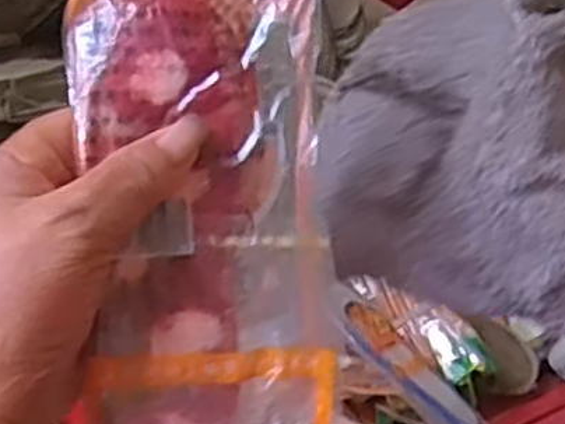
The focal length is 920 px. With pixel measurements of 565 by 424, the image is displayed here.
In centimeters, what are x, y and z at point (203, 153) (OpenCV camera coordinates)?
(-2.8, -2.1, 32.5)

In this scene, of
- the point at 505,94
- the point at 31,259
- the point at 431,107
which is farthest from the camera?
the point at 431,107

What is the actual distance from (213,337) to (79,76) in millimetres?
102

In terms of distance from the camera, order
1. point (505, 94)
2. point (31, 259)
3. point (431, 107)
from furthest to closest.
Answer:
point (431, 107)
point (505, 94)
point (31, 259)

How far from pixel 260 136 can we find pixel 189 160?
0.03 m

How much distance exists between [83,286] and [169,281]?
4.3 cm

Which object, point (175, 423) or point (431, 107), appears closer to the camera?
point (175, 423)

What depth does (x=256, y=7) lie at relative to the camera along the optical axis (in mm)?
332

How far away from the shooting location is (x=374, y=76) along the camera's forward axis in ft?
1.32

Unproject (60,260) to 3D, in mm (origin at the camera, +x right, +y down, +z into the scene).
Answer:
(-67, 15, 284)

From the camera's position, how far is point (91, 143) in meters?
0.32

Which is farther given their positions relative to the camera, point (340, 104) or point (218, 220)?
point (340, 104)

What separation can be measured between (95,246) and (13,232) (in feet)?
0.08

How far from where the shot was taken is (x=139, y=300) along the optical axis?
32.6 centimetres

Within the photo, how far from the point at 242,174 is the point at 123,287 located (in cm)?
5.7

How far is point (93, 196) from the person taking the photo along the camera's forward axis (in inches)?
11.55

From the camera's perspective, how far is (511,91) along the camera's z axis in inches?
12.39

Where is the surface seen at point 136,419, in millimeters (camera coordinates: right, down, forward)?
(-50, 71, 323)

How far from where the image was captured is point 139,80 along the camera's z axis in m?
0.32

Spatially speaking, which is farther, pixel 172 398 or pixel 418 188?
pixel 418 188

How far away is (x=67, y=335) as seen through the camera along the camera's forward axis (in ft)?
0.96

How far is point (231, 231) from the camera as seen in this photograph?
0.33m

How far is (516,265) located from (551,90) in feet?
0.26
